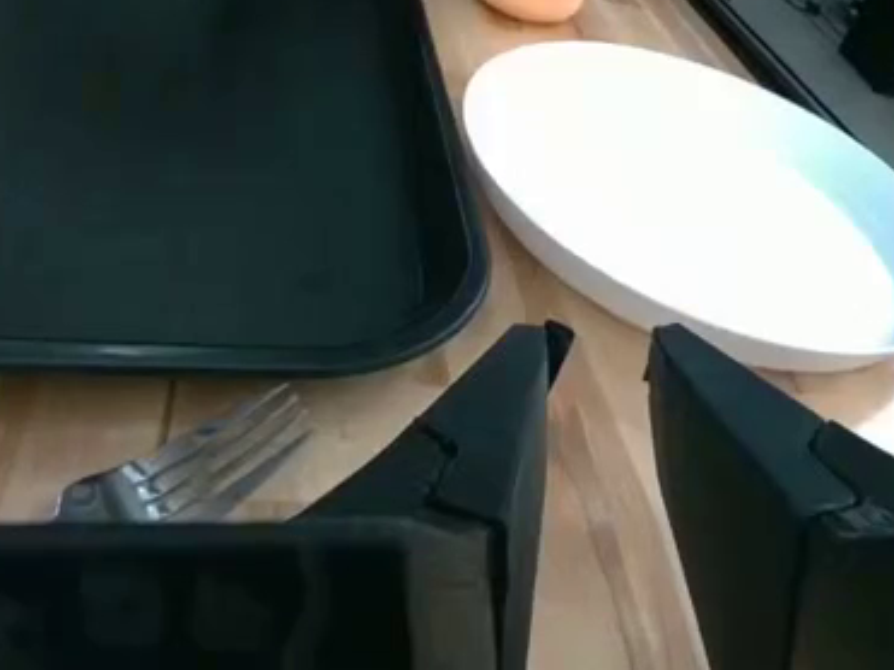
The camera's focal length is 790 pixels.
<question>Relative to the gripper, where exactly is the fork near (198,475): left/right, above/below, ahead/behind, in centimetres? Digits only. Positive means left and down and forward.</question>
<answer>10.6, 8.2, 8.3</answer>
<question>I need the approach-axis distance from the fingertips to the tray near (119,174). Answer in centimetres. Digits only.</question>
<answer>20.8</answer>
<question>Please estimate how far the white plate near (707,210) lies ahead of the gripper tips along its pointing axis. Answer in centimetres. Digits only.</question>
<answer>30.5</answer>
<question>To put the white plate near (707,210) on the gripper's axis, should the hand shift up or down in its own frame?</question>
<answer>down</answer>
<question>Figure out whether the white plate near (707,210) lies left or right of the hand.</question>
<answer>right</answer>
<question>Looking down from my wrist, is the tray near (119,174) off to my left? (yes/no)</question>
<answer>yes</answer>
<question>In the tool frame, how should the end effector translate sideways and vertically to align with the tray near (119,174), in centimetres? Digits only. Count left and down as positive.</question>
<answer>18.2, 3.1</answer>
